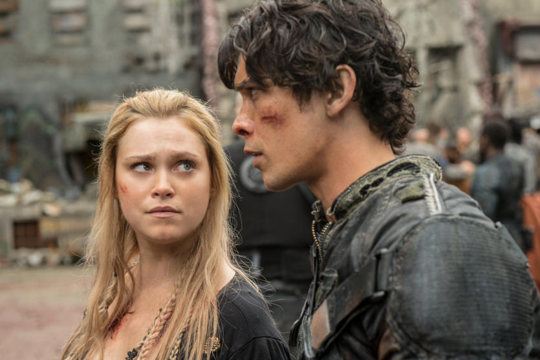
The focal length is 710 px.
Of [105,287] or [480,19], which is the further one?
[480,19]

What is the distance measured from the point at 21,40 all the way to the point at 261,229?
1525 centimetres

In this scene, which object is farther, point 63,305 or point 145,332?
point 63,305

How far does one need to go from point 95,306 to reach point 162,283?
23 centimetres

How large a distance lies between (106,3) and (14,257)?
7.20 meters

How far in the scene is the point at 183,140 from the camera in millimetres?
2184

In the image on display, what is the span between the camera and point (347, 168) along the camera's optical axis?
153cm

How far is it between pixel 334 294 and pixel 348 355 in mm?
118

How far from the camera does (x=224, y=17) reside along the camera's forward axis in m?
16.2

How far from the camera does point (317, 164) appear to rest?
1.55 m

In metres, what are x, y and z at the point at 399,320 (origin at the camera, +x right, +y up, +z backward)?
(0.22, -0.24, -1.21)

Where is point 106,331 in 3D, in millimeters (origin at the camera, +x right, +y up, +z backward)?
(-509, -470, -2222)

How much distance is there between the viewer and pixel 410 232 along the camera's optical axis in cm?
126

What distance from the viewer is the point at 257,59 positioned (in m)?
1.55

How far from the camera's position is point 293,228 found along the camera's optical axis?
11.8 ft

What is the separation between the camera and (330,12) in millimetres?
1506

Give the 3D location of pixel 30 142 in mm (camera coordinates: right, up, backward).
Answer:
(-5672, 897, -16934)

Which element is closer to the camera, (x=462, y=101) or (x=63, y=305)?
(x=63, y=305)

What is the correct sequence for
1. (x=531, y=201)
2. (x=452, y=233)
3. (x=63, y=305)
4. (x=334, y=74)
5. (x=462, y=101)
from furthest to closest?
(x=462, y=101) > (x=63, y=305) > (x=531, y=201) > (x=334, y=74) > (x=452, y=233)

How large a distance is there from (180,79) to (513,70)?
846 cm

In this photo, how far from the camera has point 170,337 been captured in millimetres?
2035

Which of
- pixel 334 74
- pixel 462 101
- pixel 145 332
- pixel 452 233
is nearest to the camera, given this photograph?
pixel 452 233

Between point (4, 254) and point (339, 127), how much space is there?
1283cm
